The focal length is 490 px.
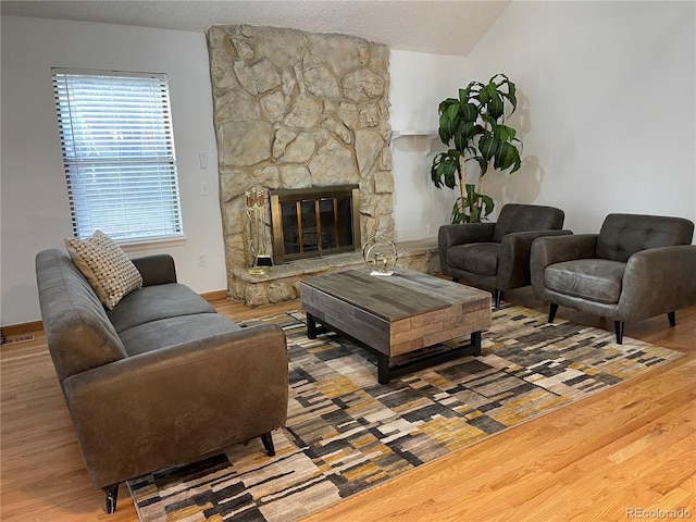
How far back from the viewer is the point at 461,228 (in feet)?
14.7

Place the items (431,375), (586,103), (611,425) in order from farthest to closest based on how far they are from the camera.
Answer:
1. (586,103)
2. (431,375)
3. (611,425)

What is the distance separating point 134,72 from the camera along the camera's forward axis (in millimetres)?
3932

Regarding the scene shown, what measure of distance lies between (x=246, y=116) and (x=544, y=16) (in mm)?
3011

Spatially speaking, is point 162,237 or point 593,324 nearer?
point 593,324

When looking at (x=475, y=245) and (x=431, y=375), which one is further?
(x=475, y=245)

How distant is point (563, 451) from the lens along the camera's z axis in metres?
2.05

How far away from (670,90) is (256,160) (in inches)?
136

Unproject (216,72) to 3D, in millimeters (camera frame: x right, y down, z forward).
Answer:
(-1118, -1610, 4156)

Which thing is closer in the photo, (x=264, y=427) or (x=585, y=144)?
(x=264, y=427)

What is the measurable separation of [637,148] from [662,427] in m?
2.76

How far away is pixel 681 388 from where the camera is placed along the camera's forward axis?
2545 millimetres

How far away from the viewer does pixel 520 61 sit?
16.4 ft

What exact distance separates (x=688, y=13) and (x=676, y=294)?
86.3 inches

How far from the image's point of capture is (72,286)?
203 cm

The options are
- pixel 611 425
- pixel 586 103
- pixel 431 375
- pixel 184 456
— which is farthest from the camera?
pixel 586 103

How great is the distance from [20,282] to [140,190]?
1141 millimetres

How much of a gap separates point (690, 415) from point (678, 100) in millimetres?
2694

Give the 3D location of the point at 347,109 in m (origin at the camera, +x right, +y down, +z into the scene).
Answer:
(-0.01, -1.51, 4.86)

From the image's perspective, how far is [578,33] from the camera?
4.43 metres

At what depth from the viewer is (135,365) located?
5.52 ft

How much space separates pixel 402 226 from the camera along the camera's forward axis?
5504mm

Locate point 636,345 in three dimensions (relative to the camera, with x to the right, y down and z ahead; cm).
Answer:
(187, 54, 315)
